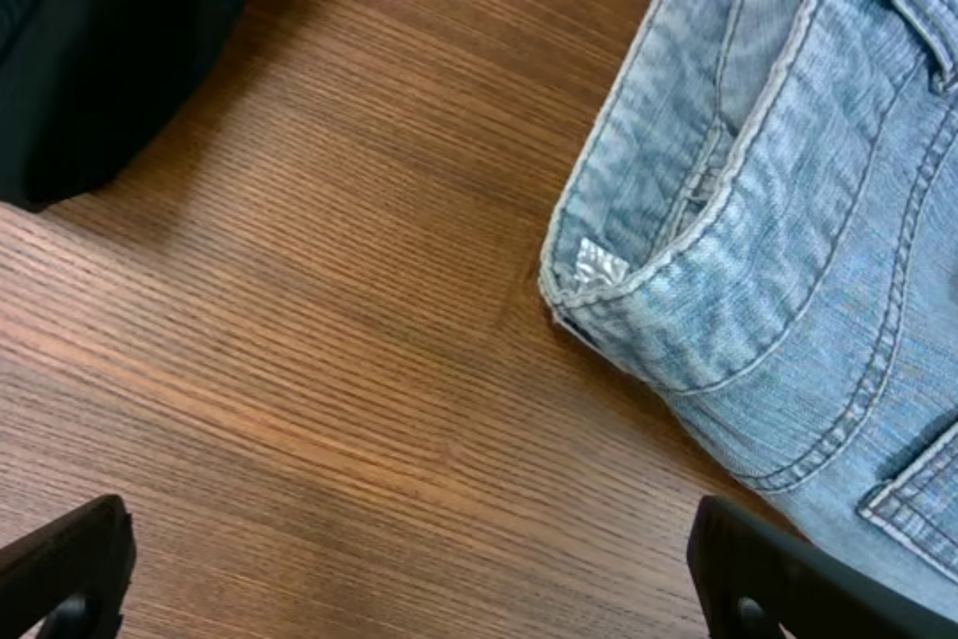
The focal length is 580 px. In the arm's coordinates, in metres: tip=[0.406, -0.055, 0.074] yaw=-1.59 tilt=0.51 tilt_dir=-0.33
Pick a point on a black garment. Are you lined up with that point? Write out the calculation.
Black garment: pixel (22, 91)
Spot straight below the gripper: (366, 436)
Offset right in the picture ~ -0.076 m
Offset up in the picture ~ 0.081 m
Picture right, in the arm's axes = (cos(yaw), sin(yaw)) = (cos(-1.59), sin(-1.59)) = (-0.019, -1.000)
Picture up, in the arm's axes = (-sin(yaw), cos(yaw)) = (1.000, -0.019)
Move = offset right * picture right + offset up * picture up = -0.076 * (-0.019, -1.000) + 0.081 * (1.000, -0.019) = (0.082, 0.074) m
Target = tip + move = (0.406, -0.055) + (0.082, 0.074) = (0.488, 0.019) m
Length of the move = sqrt(0.082**2 + 0.074**2) = 0.110 m
Lined up (within 0.02 m)? 0.110 >= 0.02, so no
